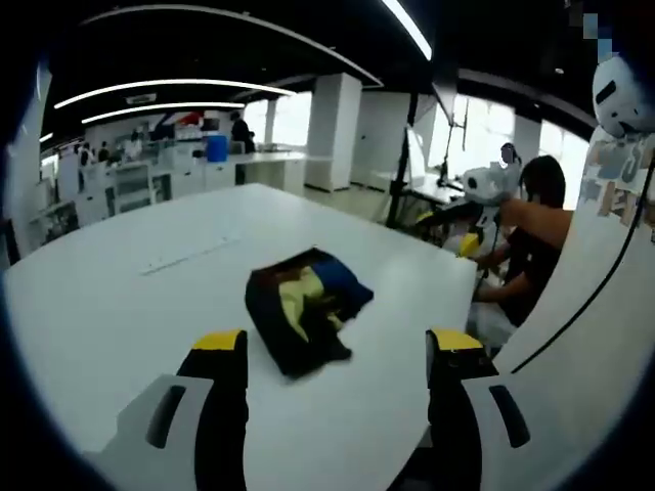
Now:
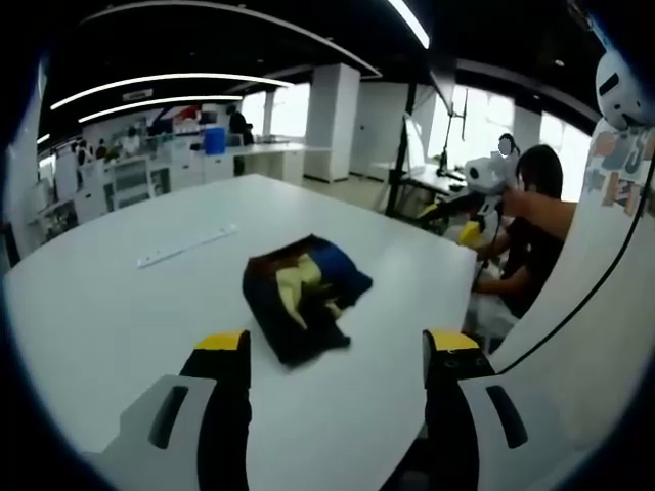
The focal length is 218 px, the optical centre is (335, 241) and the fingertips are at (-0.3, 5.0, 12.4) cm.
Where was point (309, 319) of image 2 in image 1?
[311, 332]
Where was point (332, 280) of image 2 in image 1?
[334, 293]
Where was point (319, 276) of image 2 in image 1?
[321, 289]
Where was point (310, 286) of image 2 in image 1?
[312, 299]
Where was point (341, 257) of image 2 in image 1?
[343, 270]
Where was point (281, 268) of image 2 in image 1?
[284, 281]
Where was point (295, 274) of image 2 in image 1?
[297, 287]
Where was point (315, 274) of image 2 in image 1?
[317, 287]
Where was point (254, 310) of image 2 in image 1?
[257, 322]
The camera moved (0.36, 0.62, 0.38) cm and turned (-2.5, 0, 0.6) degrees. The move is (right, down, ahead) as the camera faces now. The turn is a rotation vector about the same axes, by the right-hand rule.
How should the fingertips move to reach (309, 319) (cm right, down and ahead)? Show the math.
Same point in image 1: (311, 332)
Lens distortion: small
With the camera's turn undone = (311, 332) rotated by (2.5, 0, -0.6) degrees = (312, 321)
Parallax in x = 312 - 309 = 3 px, too small to triangulate
Depth ≈ 27.9 cm
Right of the camera ≈ -3.5 cm
Down from the camera ≈ 10.5 cm
From the fingertips = (right, down, depth) - fingertips = (-3.5, 10.5, 27.9) - (-0.3, 5.0, 12.4) = (-3.2, 5.5, 15.5) cm
If I closed now, would that point be between the fingertips? no
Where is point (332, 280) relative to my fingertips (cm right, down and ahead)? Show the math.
Same point in image 1: (334, 293)
Lens distortion: small
With the camera's turn undone = (334, 293) rotated by (2.5, 0, -0.6) degrees = (334, 283)
Parallax in y = 283 - 280 = 3 px, too small to triangulate
Depth ≈ 33.2 cm
Right of the camera ≈ -0.6 cm
Down from the camera ≈ 6.0 cm
From the fingertips = (right, down, depth) - fingertips = (-0.6, 6.0, 33.2) - (-0.3, 5.0, 12.4) = (-0.3, 1.0, 20.8) cm
If I closed now, would that point be between the fingertips? no
